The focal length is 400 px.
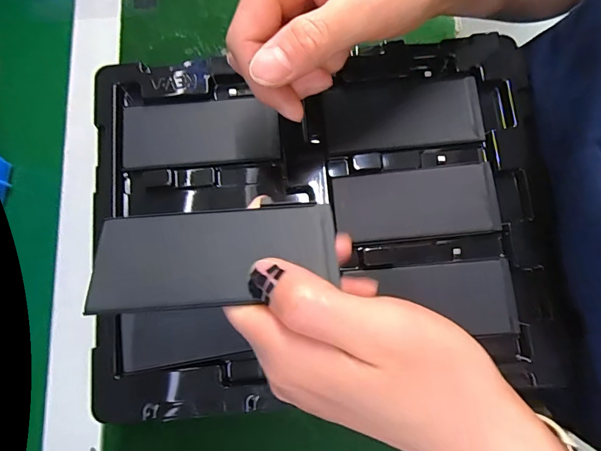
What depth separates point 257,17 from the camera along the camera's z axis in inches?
6.84

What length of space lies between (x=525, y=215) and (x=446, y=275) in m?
0.059

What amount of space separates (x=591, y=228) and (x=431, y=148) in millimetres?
99

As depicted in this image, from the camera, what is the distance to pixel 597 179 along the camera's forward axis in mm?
180

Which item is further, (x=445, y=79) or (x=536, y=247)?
(x=445, y=79)

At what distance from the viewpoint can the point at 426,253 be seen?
0.246m

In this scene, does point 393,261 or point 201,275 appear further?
point 393,261

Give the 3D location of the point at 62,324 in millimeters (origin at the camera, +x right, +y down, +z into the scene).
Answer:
(-175, 72, 296)

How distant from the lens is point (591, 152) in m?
0.180

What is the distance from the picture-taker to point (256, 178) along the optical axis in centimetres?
25.8

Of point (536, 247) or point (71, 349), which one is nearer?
point (536, 247)

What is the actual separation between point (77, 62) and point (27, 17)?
89 millimetres

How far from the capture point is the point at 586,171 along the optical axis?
0.612ft

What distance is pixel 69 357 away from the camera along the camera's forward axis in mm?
292

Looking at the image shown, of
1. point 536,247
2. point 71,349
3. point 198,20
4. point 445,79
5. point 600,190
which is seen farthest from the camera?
point 198,20

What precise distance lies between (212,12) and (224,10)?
0.034 ft

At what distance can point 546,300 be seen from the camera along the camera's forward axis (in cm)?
23.6

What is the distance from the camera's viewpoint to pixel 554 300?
23.6cm

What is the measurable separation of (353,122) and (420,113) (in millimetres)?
44

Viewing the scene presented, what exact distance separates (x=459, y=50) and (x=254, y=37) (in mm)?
155

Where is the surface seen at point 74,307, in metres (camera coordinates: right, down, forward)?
(-0.166, 0.060, 0.298)

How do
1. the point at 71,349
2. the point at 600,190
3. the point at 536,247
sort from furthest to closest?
the point at 71,349
the point at 536,247
the point at 600,190

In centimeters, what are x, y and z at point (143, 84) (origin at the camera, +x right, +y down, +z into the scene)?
(-10.1, -9.0, 25.9)
